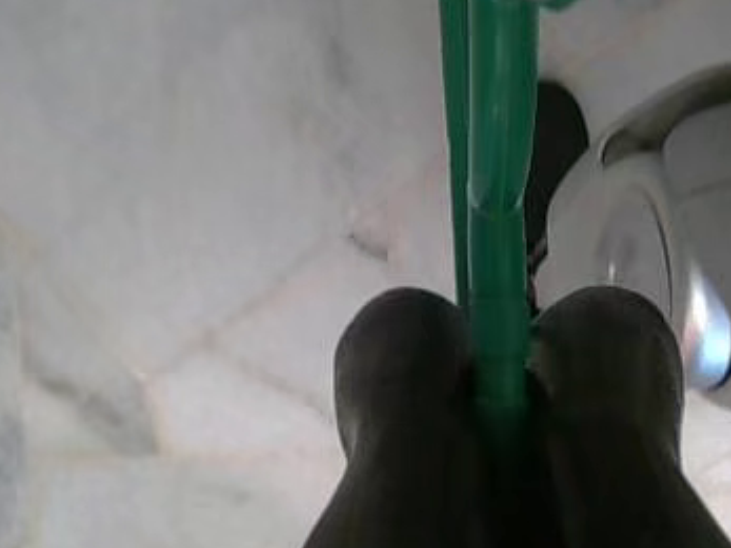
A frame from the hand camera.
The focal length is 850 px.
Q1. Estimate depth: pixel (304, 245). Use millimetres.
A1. 582 mm.

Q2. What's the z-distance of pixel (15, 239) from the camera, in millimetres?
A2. 607 mm.

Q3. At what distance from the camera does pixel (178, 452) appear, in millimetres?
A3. 630 mm.

